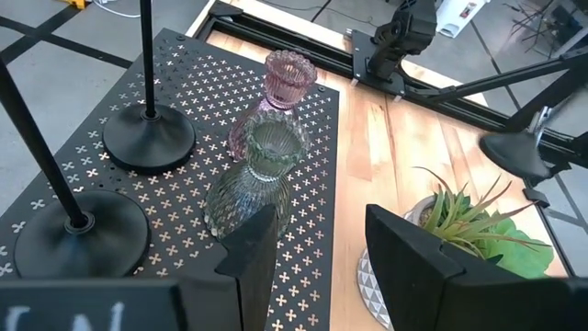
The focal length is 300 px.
Question: Find the distance between point (x=152, y=104) and the camera.
Options: 13.3 cm | 21.3 cm | 34.2 cm | 8.3 cm
Answer: 21.3 cm

Question: What distance is point (x=80, y=62) from the camera at?
Options: 150.8 cm | 70.8 cm
Answer: 150.8 cm

Question: Point (x=157, y=60) is how far from the camera?
Options: 29.9 cm | 15.2 cm
Answer: 29.9 cm

Question: Point (x=543, y=142) is how far from point (x=157, y=60)?
Options: 131.8 cm | 88.8 cm
Answer: 88.8 cm

